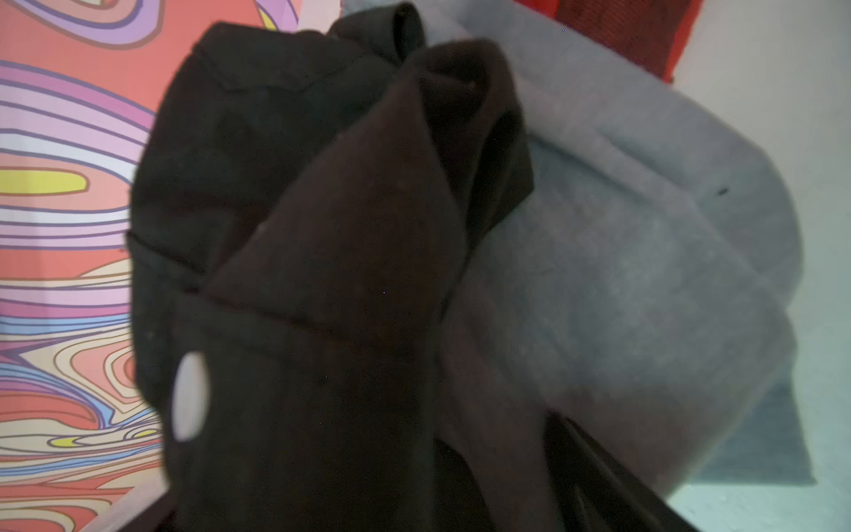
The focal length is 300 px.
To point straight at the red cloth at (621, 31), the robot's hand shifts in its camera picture up.
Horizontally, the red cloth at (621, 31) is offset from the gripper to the right.
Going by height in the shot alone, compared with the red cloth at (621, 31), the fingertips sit lower.
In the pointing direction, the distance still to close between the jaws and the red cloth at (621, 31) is 6 centimeters.
